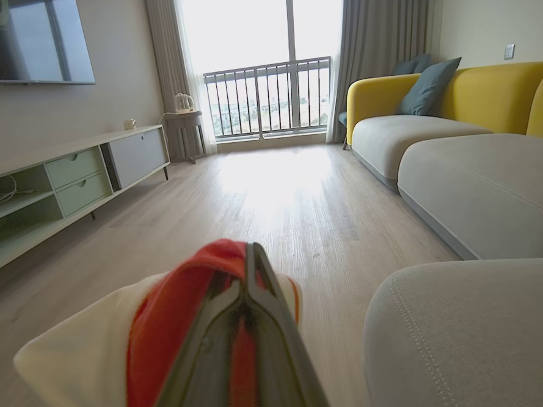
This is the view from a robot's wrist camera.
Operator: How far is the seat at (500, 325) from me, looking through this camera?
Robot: ~15.2 in
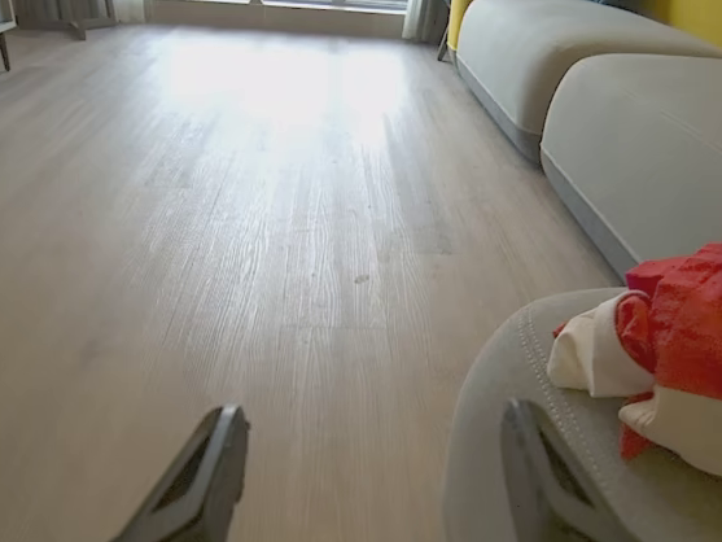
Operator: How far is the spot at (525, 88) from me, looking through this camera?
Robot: ~68.6 in
